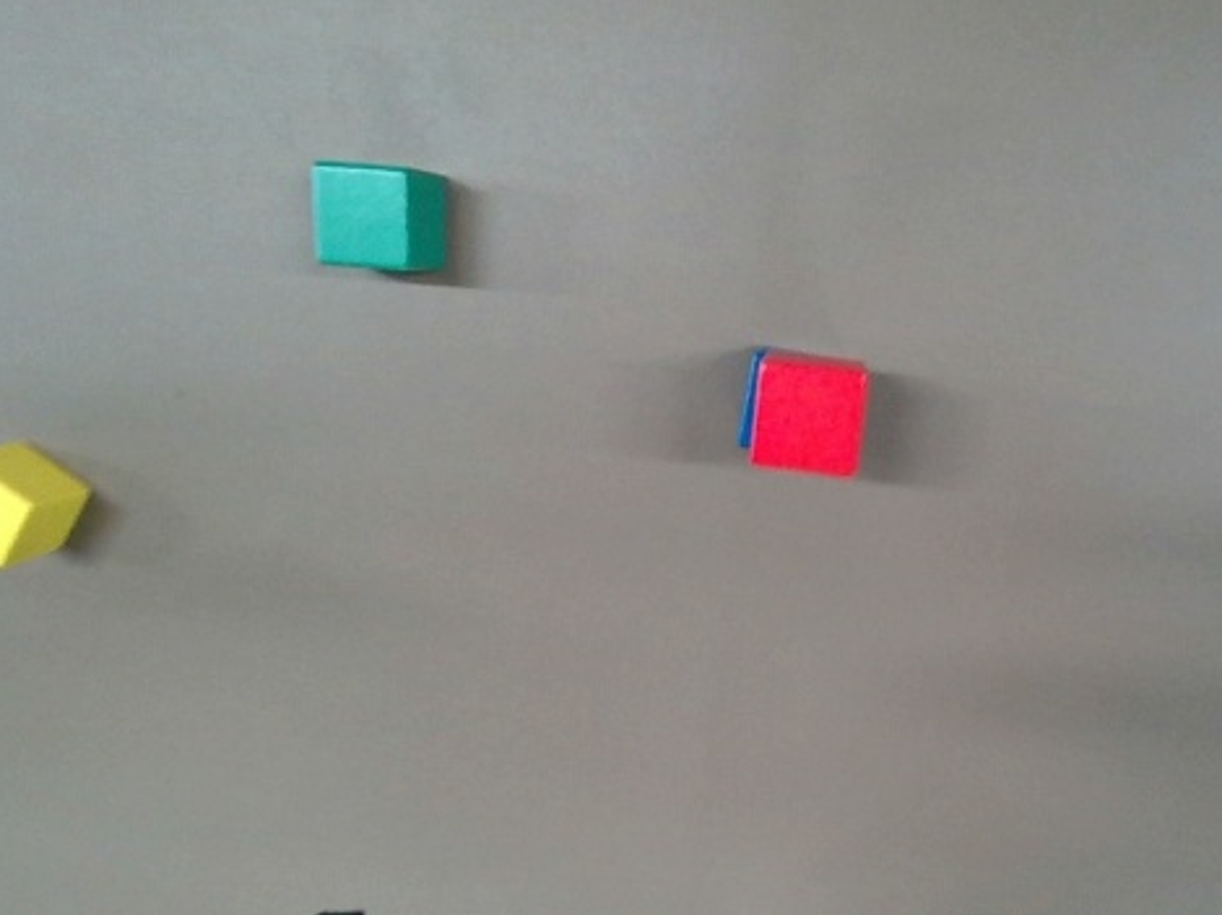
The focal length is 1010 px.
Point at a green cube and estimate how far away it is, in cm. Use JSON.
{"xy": [380, 217], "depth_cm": 49.6}
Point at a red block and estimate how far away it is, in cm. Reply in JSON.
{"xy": [815, 399], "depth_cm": 46.8}
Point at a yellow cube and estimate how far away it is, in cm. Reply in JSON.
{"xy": [3, 502], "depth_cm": 56.1}
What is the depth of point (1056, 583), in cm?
57.4
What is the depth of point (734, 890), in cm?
65.5
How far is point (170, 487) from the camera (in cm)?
60.6
